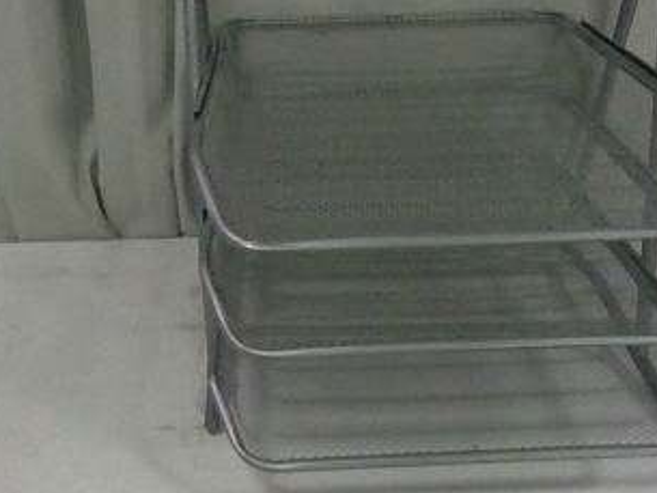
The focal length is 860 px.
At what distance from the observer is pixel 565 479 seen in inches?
19.20

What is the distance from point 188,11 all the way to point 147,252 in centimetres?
24.6

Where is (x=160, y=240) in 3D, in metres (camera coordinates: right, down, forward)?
(-0.148, -0.005, 0.749)

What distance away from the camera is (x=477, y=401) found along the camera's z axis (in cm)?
55.0

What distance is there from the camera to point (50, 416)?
53.4 centimetres

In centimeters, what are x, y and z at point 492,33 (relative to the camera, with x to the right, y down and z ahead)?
(13.2, -17.3, 72.7)

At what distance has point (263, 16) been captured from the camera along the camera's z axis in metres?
0.706

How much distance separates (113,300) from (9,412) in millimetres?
143

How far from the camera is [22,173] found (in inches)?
28.01

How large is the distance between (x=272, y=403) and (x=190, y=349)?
8.7cm

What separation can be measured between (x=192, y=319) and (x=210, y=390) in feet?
0.492

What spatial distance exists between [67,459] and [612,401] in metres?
0.342

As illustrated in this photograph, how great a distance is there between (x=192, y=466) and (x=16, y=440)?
117mm

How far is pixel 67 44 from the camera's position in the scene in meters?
0.682

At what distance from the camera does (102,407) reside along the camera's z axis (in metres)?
0.543

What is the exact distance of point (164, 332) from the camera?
62.0cm

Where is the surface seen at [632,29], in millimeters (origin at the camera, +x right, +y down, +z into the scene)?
(241, -172, 717)

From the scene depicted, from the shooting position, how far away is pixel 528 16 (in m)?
0.715
